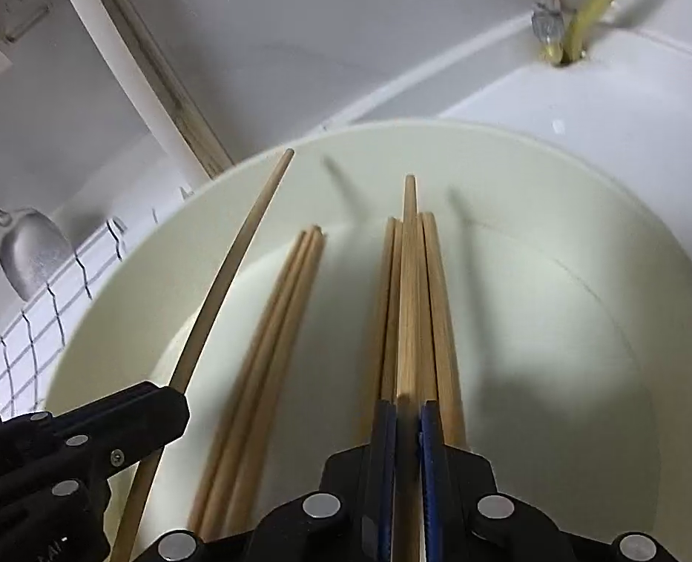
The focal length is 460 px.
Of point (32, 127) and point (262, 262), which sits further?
point (32, 127)

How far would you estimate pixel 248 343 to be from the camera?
23.8 centimetres

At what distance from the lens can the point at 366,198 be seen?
9.62 inches

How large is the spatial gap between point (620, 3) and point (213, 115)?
0.32 meters

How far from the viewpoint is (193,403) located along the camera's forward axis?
23.0 centimetres

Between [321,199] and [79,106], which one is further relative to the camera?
[79,106]

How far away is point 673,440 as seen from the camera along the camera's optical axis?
11.8 centimetres

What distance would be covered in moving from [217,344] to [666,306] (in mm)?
218

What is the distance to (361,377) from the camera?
0.20 m

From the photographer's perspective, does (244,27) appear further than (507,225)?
Yes

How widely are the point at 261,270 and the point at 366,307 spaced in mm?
77

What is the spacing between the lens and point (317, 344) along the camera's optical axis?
0.22 m

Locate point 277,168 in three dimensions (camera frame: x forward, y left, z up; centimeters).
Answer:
(22.3, 3.5, 5.6)

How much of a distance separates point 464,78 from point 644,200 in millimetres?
179

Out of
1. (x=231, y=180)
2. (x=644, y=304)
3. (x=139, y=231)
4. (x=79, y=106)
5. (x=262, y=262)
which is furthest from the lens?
(x=79, y=106)

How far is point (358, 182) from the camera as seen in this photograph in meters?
0.24

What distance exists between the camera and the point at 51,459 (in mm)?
95

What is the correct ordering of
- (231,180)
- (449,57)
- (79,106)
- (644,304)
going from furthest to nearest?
(79,106), (449,57), (231,180), (644,304)

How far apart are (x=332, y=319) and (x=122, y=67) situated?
0.19 m

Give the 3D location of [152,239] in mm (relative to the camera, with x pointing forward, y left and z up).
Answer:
(241, 110, 24)

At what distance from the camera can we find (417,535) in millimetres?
97

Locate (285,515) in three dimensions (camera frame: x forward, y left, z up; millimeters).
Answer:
(74, 12, -42)

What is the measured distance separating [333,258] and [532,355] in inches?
4.69
